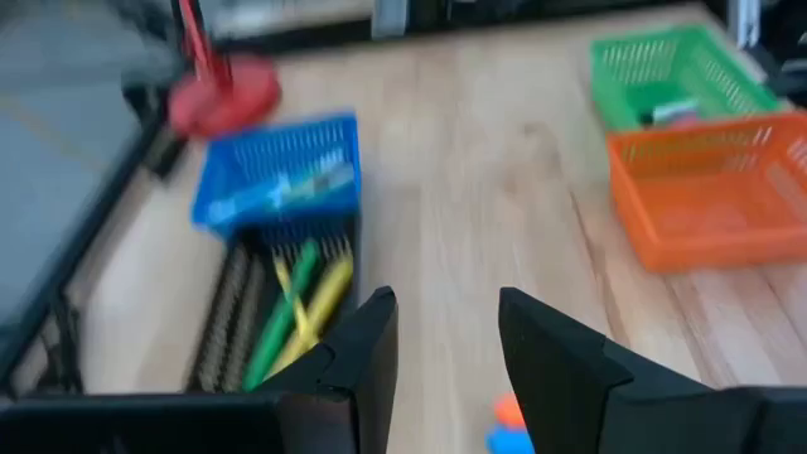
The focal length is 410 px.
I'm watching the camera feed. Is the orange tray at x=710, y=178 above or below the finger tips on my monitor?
above
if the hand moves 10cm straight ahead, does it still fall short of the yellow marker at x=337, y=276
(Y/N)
Y
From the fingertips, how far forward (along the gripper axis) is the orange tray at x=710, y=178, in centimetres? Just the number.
25.9
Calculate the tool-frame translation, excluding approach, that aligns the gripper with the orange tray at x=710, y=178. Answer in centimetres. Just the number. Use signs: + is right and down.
(+26.0, +2.3)
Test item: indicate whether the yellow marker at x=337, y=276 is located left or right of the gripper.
left
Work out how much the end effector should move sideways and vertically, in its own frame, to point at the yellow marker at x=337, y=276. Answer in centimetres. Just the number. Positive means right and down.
(-6.9, +9.8)
